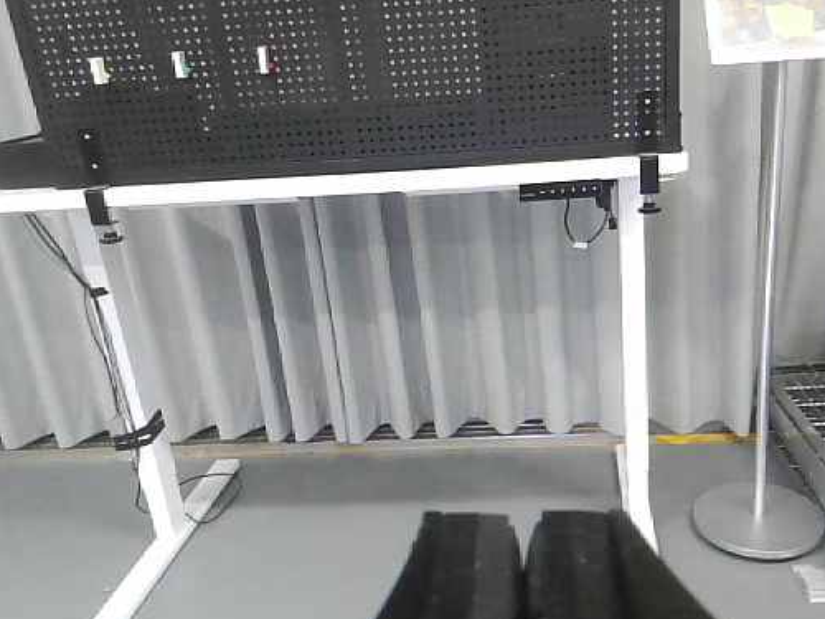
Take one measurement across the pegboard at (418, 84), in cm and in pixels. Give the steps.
Actual size ≈ 98.7 cm
Edge pixels: (30, 84), (677, 84)
Size in pixels = 677 − 30 = 647 px
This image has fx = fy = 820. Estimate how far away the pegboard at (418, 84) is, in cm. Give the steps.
Distance from the camera = focal length × actual size ÷ size in pixels = 820 × 98.7 ÷ 647 = 125.1 cm
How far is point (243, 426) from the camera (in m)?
2.321
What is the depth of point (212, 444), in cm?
231.4
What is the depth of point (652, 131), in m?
1.268
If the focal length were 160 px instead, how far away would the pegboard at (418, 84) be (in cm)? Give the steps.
Distance from the camera = focal length × actual size ÷ size in pixels = 160 × 98.7 ÷ 647 = 24.4 cm
